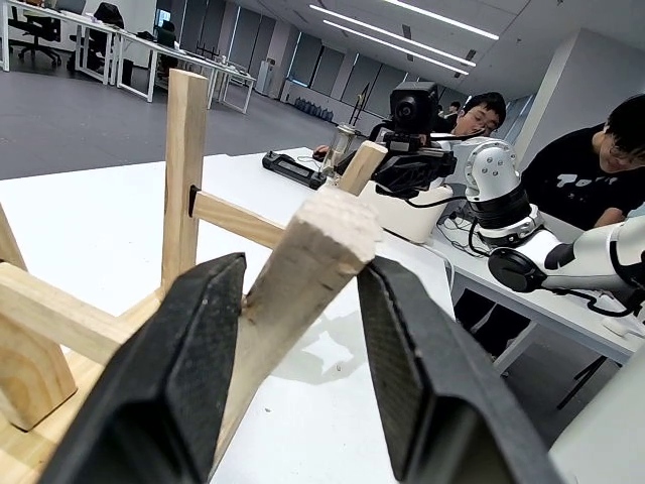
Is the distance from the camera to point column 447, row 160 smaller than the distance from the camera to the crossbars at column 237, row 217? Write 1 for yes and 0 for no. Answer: 0
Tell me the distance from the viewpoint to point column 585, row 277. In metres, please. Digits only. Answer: 0.371
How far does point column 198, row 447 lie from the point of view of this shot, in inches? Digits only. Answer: 2.5
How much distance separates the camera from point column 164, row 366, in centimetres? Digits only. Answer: 5.8
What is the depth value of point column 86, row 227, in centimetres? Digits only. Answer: 40.7
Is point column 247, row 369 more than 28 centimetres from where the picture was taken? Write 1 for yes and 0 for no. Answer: 0
